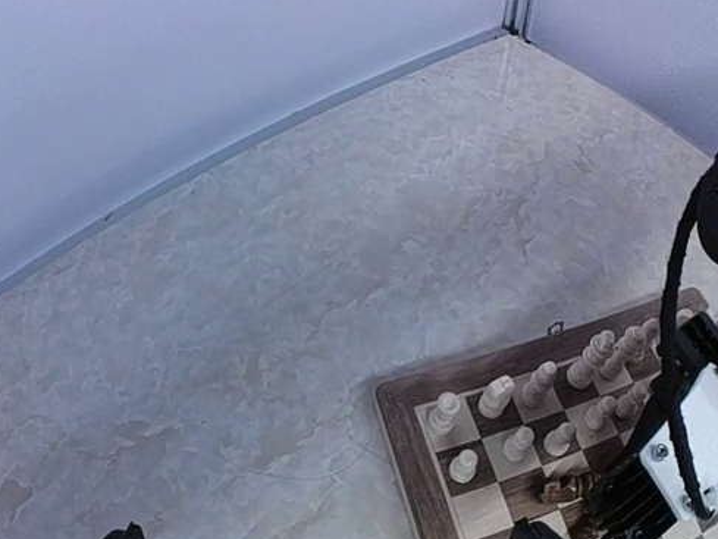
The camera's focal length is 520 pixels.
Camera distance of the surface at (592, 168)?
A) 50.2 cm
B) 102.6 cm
A)
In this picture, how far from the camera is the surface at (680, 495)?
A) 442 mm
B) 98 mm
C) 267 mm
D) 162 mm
D)
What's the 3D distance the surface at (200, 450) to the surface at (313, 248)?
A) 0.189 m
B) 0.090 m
A)
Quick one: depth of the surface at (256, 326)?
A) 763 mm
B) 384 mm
B)
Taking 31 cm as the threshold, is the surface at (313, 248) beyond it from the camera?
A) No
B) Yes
B)
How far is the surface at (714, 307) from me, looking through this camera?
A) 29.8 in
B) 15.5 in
B)
